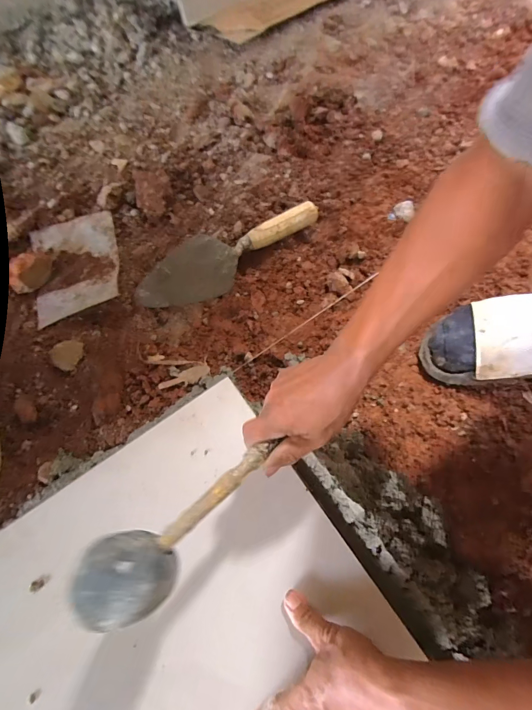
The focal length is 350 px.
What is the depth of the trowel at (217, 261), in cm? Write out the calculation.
Opposite edges: (146, 275), (315, 222)
Physical span ≈ 26.8 cm
Span in pixels = √((315 - 146)² + (275 - 222)²) = 177 px
Depth = focal length · physical span / span in pixels = 350 · 26.8 / 177 = 53.0 cm
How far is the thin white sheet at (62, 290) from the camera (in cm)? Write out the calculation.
Opposite edges: (108, 212), (38, 329)
Physical span ≈ 21.8 cm
Span in pixels = √((108 - 38)² + (329 - 212)²) = 136 px
Depth = focal length · physical span / span in pixels = 350 · 21.8 / 136 = 56.1 cm
